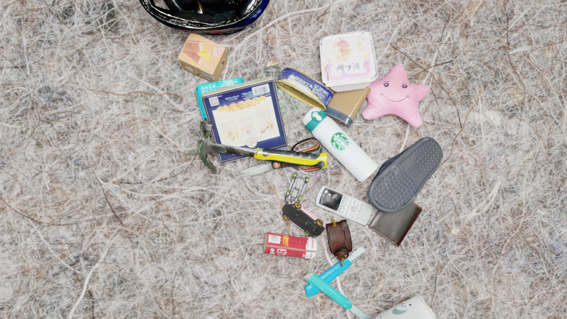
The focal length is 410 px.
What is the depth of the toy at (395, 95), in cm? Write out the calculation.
Edges: (362, 115), (429, 88)
True size ≈ 19.1 cm
Apparent size = sqrt((429 - 362)^2 + (115 - 88)^2) = 72 px
Depth = focal length * true size / apparent size = 410 * 19.1 / 72 = 108.8 cm
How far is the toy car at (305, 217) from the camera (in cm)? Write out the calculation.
Edges: (284, 205), (321, 233)
True size ≈ 12.1 cm
Apparent size = sqrt((321 - 284)^2 + (233 - 205)^2) = 46 px
Depth = focal length * true size / apparent size = 410 * 12.1 / 46 = 107.8 cm
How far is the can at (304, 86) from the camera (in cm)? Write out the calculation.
Edges: (280, 74), (329, 102)
True size ≈ 14.5 cm
Apparent size = sqrt((329 - 280)^2 + (102 - 74)^2) = 56 px
Depth = focal length * true size / apparent size = 410 * 14.5 / 56 = 106.2 cm
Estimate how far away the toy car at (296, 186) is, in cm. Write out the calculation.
Edges: (303, 171), (291, 201)
True size ≈ 8.4 cm
Apparent size = sqrt((303 - 291)^2 + (201 - 171)^2) = 32 px
Depth = focal length * true size / apparent size = 410 * 8.4 / 32 = 107.6 cm
